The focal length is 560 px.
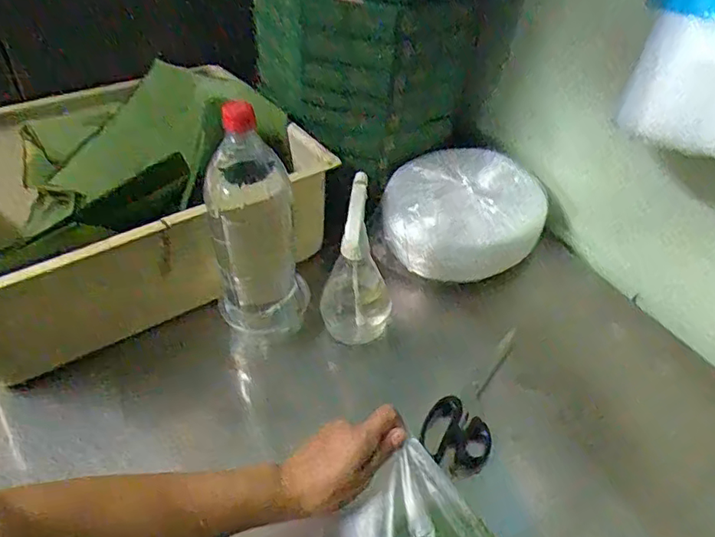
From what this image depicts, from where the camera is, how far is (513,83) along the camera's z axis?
0.846 meters

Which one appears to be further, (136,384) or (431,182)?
(431,182)

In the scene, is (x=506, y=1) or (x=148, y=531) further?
(x=506, y=1)

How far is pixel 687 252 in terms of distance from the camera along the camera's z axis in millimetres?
728

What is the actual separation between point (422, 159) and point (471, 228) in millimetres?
193

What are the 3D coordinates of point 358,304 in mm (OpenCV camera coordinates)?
(1, 44, 686)

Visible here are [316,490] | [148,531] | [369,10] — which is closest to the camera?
[148,531]

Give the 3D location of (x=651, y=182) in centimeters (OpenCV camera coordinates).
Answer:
(38.7, -11.3, 73.3)

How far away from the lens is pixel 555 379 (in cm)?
71.2

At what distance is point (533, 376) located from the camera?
2.330ft

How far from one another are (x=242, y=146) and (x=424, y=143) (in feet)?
1.301

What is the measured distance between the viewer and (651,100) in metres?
0.530

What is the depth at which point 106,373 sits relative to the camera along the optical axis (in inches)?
27.31

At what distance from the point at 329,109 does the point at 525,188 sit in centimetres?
30.0

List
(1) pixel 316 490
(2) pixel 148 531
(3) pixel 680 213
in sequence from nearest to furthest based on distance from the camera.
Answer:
(2) pixel 148 531 < (1) pixel 316 490 < (3) pixel 680 213

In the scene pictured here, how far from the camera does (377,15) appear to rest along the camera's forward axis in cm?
66.7

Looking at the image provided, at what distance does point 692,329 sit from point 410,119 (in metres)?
0.485

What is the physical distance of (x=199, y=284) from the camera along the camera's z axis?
2.306ft

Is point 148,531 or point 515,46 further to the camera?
point 515,46

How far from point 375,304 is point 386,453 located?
22.9 centimetres

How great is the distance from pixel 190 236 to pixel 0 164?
36.7 cm

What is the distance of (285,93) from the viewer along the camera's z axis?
0.785 metres

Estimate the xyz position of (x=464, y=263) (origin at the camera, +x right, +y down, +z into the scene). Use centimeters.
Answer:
(14.4, -0.7, 75.4)
